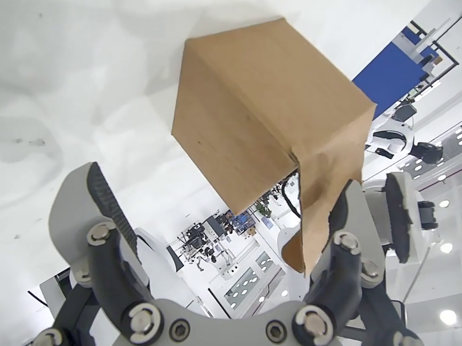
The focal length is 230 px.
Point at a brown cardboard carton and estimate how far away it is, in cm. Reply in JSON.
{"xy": [263, 106], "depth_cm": 9.9}
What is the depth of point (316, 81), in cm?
11.7
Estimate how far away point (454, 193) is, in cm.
598.2
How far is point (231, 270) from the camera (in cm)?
646.3
